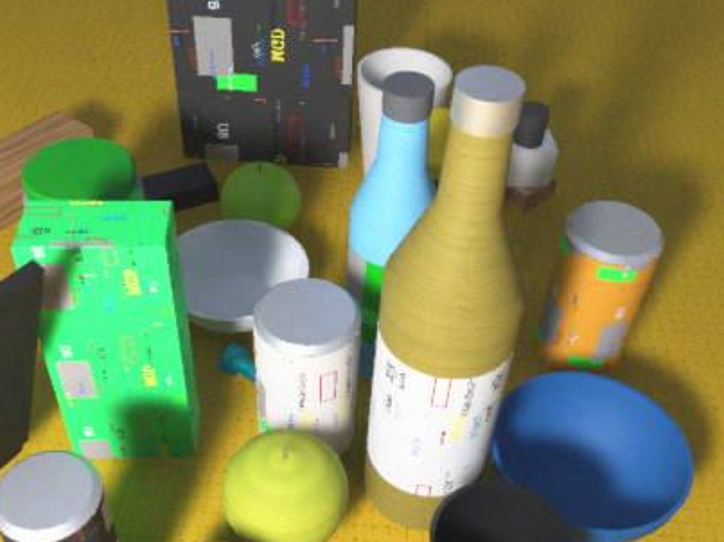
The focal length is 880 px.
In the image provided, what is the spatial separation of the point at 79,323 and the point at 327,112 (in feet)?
1.225

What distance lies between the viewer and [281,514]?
0.497m

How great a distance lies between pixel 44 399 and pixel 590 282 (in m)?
0.392

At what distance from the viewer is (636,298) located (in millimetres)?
612

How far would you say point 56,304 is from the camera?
487mm

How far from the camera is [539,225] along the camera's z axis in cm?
79.6

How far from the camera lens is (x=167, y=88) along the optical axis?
93.4cm

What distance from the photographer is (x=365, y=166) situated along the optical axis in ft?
2.660

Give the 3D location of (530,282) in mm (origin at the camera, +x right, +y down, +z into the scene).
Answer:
(140, 10, 740)

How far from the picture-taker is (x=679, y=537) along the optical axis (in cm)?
56.9

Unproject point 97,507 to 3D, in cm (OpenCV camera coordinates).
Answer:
(-12.7, 11.4, 41.5)

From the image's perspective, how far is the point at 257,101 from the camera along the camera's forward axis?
799 mm

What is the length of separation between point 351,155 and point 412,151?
0.335m

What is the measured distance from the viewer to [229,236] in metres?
0.723

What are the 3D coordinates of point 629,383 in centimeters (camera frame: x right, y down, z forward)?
(19.9, 8.4, 66.4)

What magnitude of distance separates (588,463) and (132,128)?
545mm
